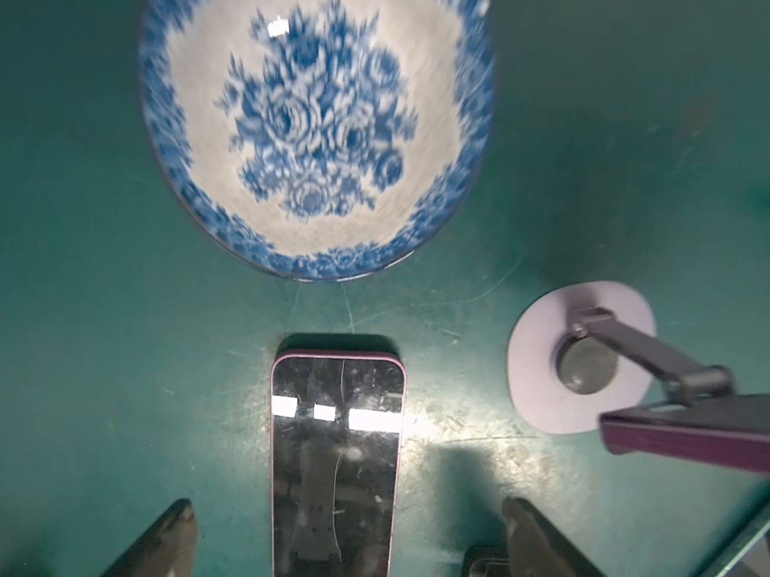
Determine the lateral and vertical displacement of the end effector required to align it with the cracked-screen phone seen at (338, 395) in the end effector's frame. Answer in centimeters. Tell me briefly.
The gripper should go 0.6 centimeters left and 4.2 centimeters down.
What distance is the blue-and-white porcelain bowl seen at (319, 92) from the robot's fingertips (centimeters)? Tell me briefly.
roughly 15.9 centimeters
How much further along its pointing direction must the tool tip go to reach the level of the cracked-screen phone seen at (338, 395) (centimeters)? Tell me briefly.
About 10.1 centimeters along the axis.
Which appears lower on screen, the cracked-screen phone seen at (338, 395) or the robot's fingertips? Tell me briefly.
The robot's fingertips are lower in the frame.
